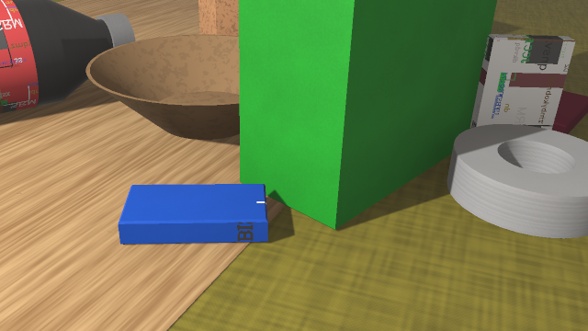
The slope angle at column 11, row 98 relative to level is 58 degrees.
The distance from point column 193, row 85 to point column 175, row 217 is 5.8 in.
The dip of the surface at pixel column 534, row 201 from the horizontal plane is 90 degrees.
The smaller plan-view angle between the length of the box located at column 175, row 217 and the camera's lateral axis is 5 degrees.
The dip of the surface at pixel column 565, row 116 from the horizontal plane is 1 degree.
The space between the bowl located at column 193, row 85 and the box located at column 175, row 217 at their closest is 1.5 in.
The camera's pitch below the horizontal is 27 degrees.
